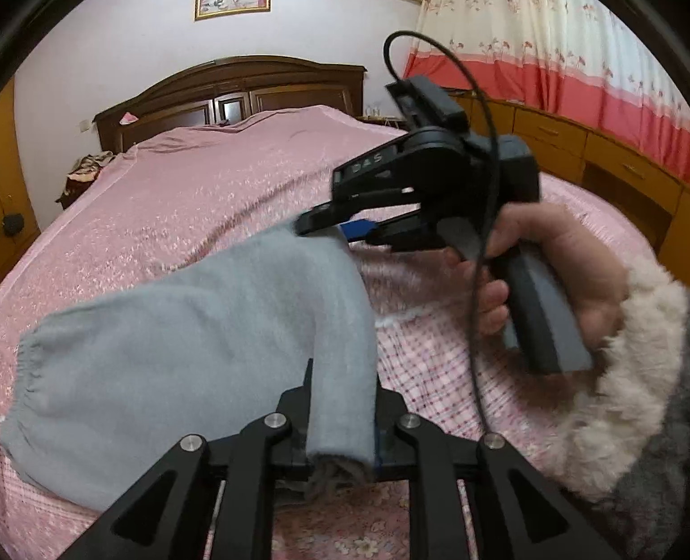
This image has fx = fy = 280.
Prompt: Which object, the point at <288, 121> or the point at <251, 142>, has more distance to the camera? Use a full sentence.
Response: Of the pair the point at <288, 121> and the point at <251, 142>, the one farther out is the point at <288, 121>.

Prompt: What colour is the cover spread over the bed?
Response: The cover on the bed is pink.

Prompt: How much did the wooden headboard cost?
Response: I can't tell what the headboard cost from the photo.

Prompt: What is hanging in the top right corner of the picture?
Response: A curtain

Prompt: the depth at the point at <125, 145>? Use a full sentence.
Response: From where the picture was taken, the point at <125, 145> is about 128.7 centimetres away.

